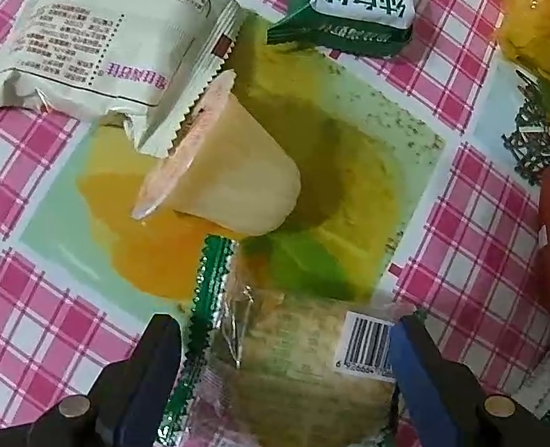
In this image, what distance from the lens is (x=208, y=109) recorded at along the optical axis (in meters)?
0.10

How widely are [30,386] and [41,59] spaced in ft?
0.35

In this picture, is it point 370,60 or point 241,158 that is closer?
point 241,158

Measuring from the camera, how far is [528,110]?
0.17m

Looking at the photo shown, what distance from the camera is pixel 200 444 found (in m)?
0.12

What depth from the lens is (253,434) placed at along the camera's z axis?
11.0 centimetres

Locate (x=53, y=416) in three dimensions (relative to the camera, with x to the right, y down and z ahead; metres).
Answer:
(-0.043, 0.038, 0.069)

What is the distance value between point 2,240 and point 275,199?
3.62 inches

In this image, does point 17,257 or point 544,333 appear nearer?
point 17,257

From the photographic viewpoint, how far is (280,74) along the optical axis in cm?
14.6

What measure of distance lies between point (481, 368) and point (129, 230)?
0.14 m

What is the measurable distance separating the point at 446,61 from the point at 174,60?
112 mm

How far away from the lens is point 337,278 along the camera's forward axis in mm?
143

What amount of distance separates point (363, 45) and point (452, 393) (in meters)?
0.12

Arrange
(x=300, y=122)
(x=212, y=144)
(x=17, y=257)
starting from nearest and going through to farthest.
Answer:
(x=212, y=144)
(x=17, y=257)
(x=300, y=122)

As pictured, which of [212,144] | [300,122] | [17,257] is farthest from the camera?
[300,122]

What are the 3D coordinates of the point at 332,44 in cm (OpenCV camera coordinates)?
(2.1, -6.6, 14.6)

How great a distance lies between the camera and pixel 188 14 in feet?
0.41

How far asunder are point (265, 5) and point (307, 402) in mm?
138

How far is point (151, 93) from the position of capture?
0.384 ft

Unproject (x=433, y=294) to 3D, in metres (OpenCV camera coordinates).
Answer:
(0.058, 0.026, 0.149)

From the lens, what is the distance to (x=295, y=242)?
14.1cm

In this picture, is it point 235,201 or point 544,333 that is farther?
point 544,333
